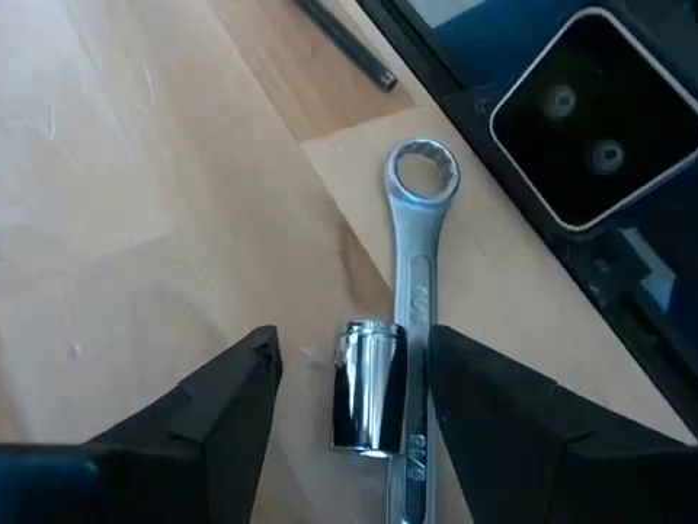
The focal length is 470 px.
Could you estimate how far the wrench at (415, 262) is from the camera? A rough figure will do.
Answer:
It's roughly 13 cm from the lens.
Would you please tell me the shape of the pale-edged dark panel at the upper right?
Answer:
It looks like a square with rounded corners.
What's the distance from my viewpoint to the surface at (508, 226)? A rough figure will do.
Answer:
I'd say 14 cm.
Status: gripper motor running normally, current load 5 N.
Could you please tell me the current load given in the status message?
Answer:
The current load is 5 N.
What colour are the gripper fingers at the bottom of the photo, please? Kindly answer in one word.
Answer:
Black
the depth at the surface at (12, 155)? A rough figure will do.
Answer:
Roughly 11 cm.
What's the depth of the socket at (371, 386) in this frame? A rough figure will do.
Answer:
Maybe 10 cm.
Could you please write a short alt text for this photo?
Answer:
A metal wrench and a shiny socket lie on a wooden surface between two gripper fingers.
